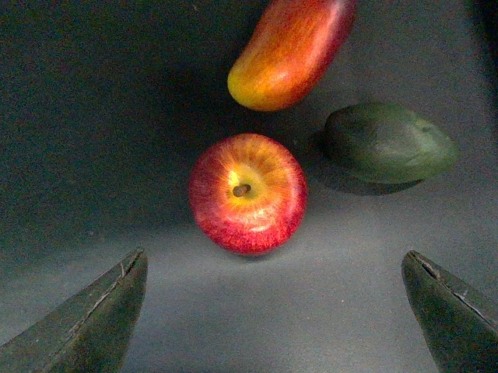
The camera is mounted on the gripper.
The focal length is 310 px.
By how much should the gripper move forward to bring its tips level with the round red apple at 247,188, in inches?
3.2
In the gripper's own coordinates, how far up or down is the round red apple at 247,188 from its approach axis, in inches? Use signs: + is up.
-0.8
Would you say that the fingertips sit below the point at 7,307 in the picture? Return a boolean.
false
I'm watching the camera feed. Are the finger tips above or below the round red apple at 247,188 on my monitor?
below
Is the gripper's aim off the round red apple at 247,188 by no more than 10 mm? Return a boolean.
false
